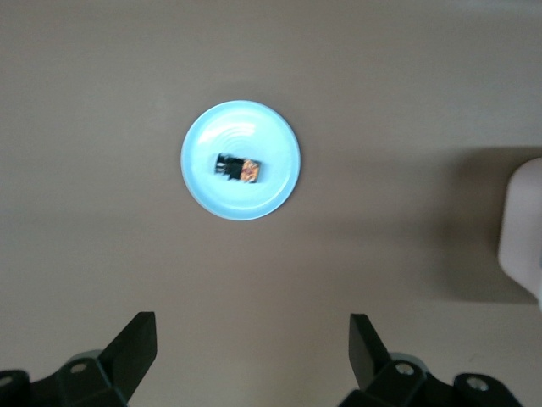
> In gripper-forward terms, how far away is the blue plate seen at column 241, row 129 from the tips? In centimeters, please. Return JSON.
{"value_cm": 36}
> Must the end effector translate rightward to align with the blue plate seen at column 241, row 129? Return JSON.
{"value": false}
